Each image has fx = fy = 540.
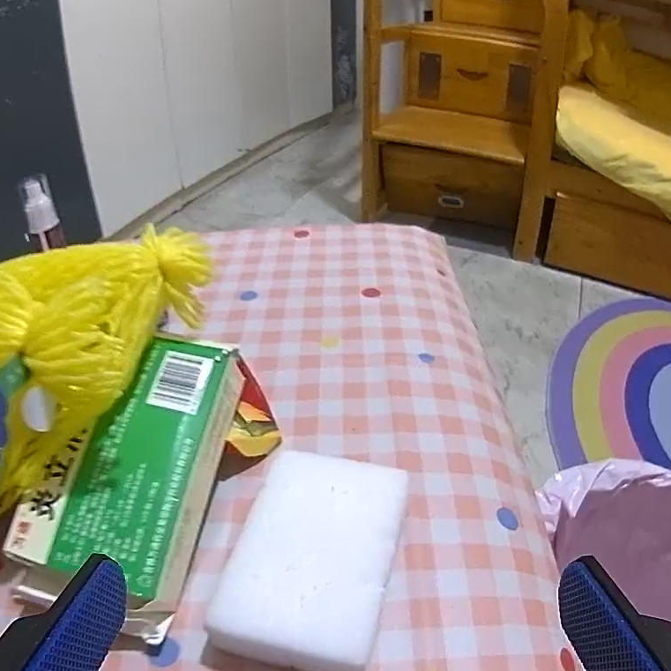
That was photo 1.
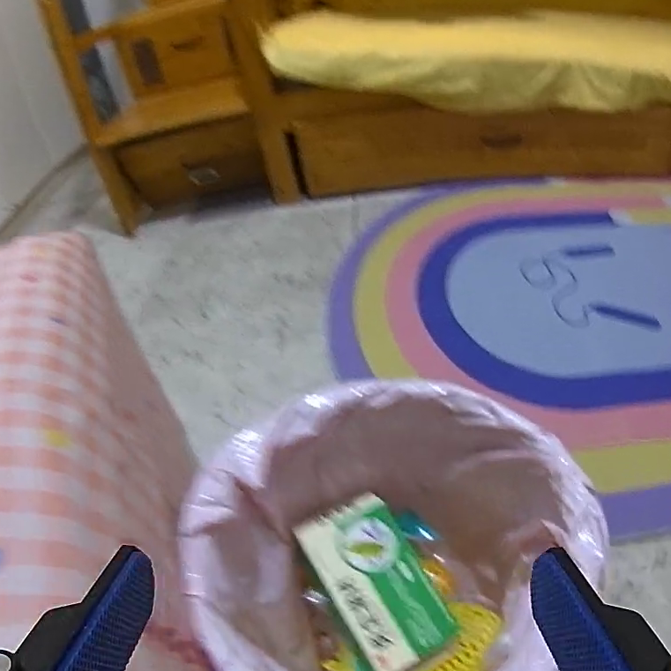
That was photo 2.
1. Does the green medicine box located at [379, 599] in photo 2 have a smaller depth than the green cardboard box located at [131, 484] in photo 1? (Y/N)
N.
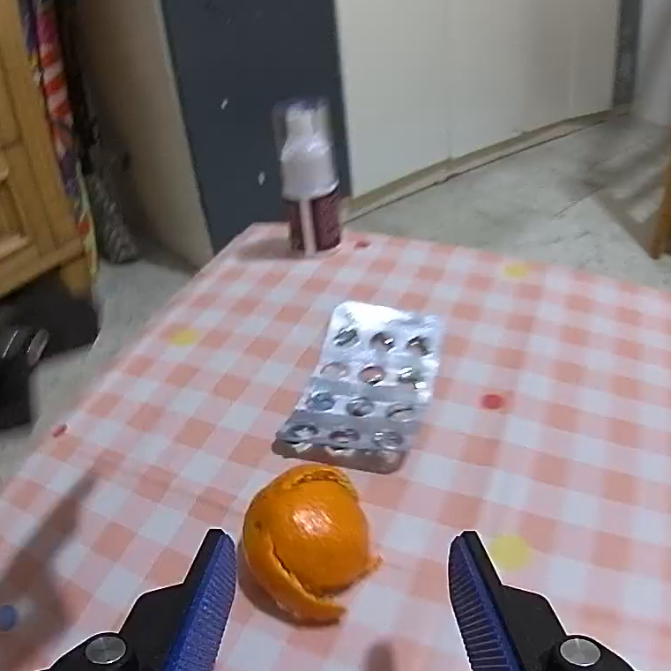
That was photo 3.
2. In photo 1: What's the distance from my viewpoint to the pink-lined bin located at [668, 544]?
49.2 centimetres.
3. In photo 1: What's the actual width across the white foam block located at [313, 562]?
6.8 centimetres.
